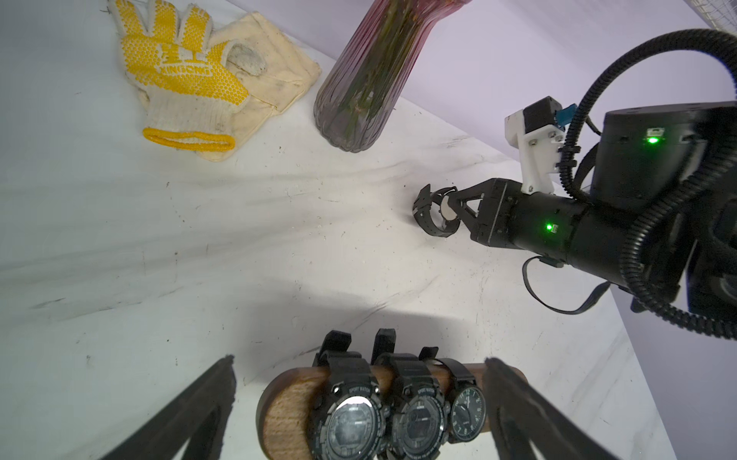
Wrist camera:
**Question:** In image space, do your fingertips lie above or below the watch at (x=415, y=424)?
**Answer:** Above

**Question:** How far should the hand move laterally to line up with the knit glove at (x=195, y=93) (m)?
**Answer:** Left by 0.18 meters

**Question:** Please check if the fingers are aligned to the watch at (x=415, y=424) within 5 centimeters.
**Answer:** No

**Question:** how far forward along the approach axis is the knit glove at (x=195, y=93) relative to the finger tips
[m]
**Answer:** 0.24 meters

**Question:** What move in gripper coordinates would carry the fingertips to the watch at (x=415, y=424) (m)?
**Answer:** Right by 0.04 meters, down by 0.11 meters, forward by 0.04 meters

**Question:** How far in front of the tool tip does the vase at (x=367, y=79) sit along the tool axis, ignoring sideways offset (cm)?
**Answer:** 28 centimeters

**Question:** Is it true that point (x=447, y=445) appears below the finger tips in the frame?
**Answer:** Yes

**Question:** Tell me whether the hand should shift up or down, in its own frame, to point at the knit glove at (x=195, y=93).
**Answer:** Up

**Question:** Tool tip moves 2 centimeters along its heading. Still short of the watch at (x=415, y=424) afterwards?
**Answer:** Yes

